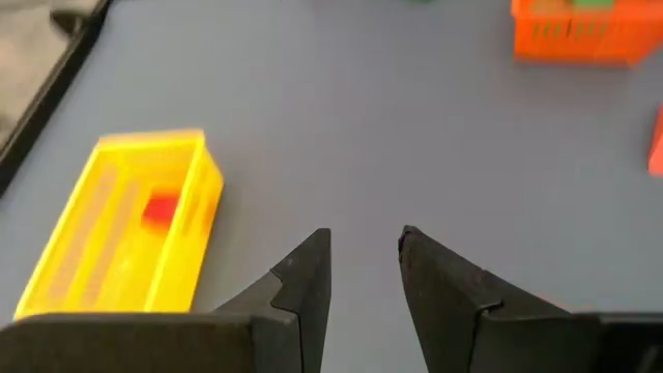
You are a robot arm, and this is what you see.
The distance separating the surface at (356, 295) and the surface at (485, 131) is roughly 17.0 cm.
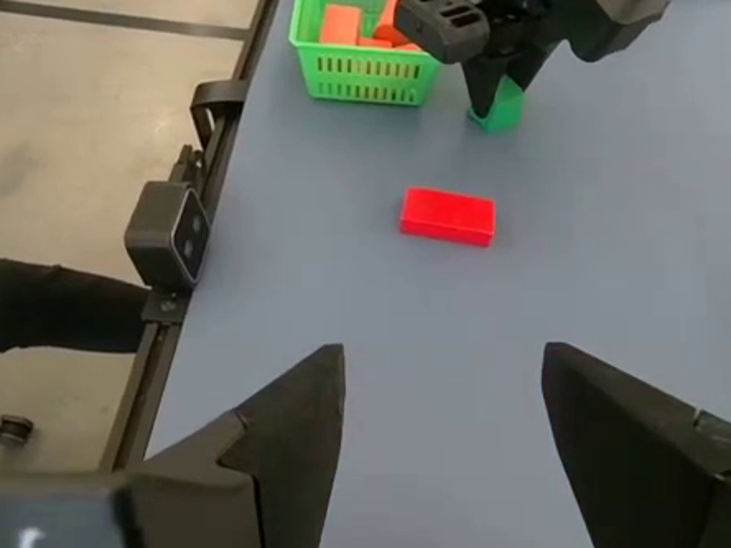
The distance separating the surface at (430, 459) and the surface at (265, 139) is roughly 24.7 cm.
